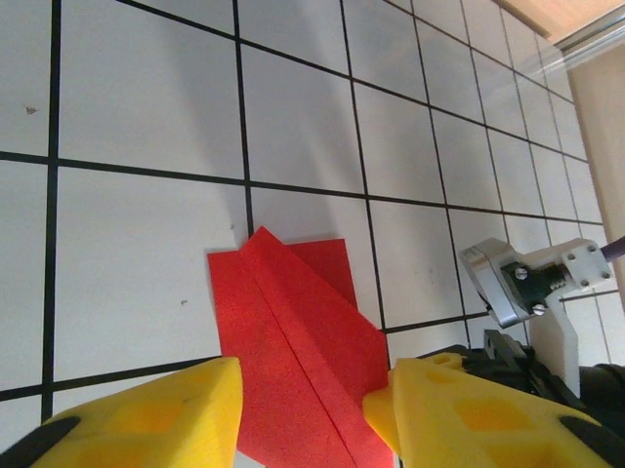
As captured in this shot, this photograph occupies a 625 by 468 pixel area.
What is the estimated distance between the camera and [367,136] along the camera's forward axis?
0.308m

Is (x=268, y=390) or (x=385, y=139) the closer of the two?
(x=268, y=390)

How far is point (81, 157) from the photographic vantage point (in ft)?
0.605

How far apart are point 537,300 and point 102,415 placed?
7.42 inches

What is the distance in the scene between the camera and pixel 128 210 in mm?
192

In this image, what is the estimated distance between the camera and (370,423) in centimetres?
22.6

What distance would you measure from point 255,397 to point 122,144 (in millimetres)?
151

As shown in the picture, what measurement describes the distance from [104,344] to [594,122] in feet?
2.535

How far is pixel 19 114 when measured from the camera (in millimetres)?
173

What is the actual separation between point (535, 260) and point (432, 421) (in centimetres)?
14.6

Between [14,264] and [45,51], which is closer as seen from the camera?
[14,264]

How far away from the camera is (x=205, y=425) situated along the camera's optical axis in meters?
0.070

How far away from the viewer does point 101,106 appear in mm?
195

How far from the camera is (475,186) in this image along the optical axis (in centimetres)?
38.7

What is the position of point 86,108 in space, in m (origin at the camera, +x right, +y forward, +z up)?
(-0.112, 0.190, 0.064)

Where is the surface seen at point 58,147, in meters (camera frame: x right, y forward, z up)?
(-0.119, 0.180, 0.042)

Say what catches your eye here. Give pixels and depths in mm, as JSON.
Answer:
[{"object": "paper", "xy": [293, 322], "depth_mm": 230}]
